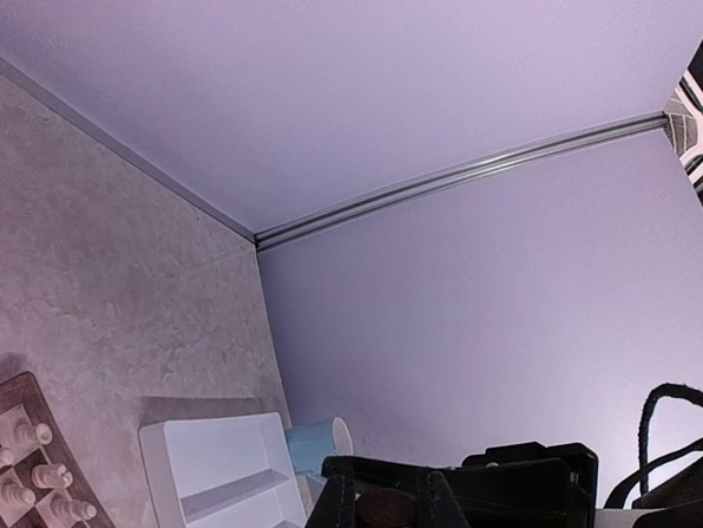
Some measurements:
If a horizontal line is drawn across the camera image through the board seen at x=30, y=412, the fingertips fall below it.
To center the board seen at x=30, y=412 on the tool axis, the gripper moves 24.7 cm to the left and 8.8 cm down.
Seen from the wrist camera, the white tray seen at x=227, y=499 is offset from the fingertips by 18.4 cm to the left.
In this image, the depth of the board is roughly 21.2 cm.
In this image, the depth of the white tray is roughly 43.8 cm.
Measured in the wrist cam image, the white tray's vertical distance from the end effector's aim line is 33.9 cm down.
